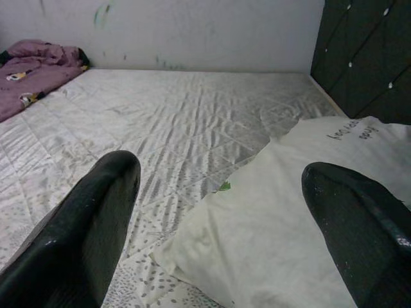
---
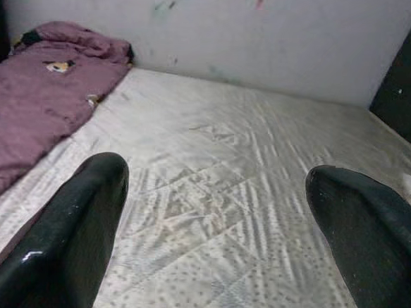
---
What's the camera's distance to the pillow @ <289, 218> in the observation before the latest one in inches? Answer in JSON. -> {"result_in": 14.5}
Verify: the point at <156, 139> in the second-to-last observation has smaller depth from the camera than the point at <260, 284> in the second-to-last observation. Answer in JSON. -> {"result": false}
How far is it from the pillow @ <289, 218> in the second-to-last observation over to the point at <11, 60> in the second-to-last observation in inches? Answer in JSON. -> {"result_in": 66.7}
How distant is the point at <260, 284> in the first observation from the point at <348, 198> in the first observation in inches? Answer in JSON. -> {"result_in": 11.6}
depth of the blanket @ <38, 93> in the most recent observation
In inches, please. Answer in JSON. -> {"result_in": 36.1}
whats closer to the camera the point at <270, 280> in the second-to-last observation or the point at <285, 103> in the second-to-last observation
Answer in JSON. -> {"result": "point at <270, 280> in the second-to-last observation"}
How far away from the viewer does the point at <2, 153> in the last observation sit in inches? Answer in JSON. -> {"result_in": 25.1}
